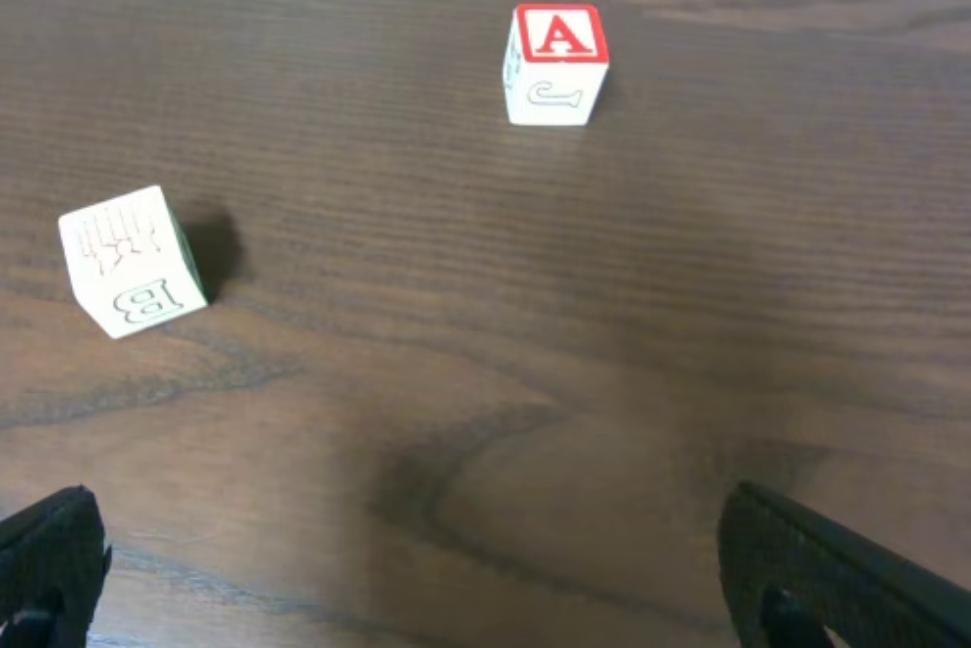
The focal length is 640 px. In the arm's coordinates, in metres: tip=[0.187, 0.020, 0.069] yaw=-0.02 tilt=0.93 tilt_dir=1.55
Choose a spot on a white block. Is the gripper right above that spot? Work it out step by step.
White block: pixel (126, 249)
Going straight down, the gripper lands at: (398, 585)
Offset right in the image ≈ -0.079 m
Offset up in the image ≈ 0.084 m
Image right, in the arm's axes = (cos(yaw), sin(yaw)) = (cos(-0.02), sin(-0.02)) = (1.000, -0.020)
Image up, in the arm's axes = (-sin(yaw), cos(yaw)) = (0.020, 1.000)
Move = offset right × image right + offset up × image up = -0.079 × (1.000, -0.020) + 0.084 × (0.020, 1.000) = (-0.077, 0.086) m
Goal = tip + move = (0.187, 0.020) + (-0.077, 0.086) = (0.110, 0.106) m
Length of the move = √((-0.077)² + 0.086²) = 0.115 m
Lined up (within 0.02 m)? 0.115 ≥ 0.02, so no
